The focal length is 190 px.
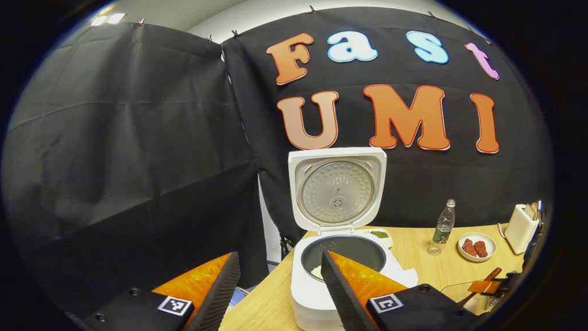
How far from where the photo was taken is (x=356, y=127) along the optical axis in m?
0.776

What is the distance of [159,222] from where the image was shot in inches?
19.67

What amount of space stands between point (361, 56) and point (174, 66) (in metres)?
0.898

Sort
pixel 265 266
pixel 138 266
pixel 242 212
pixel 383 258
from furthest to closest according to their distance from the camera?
pixel 265 266
pixel 242 212
pixel 138 266
pixel 383 258

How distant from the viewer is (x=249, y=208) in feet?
3.497

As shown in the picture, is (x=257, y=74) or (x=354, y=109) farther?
(x=257, y=74)

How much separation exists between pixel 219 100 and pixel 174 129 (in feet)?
1.332

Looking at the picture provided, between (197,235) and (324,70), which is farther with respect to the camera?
(324,70)

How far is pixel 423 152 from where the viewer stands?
0.626m

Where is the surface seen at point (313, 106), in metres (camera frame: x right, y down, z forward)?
(0.100, -0.333, 0.874)

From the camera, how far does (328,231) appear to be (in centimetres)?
50.0

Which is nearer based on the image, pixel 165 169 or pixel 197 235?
pixel 165 169

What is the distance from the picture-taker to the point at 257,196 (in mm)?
1150

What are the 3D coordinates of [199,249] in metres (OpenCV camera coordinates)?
(-0.420, 0.423, 0.669)

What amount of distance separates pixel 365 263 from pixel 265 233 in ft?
3.310

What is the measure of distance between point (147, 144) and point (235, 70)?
2.846ft

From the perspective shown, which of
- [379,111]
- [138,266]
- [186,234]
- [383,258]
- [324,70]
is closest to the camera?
[383,258]

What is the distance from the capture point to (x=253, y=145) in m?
1.119

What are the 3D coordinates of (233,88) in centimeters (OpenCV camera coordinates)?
(-38.3, -59.3, 108.3)

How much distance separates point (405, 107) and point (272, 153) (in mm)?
799

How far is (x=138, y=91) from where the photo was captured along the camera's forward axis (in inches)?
18.67

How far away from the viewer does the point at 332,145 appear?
34.35 inches

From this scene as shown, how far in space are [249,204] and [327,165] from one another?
30.55 inches
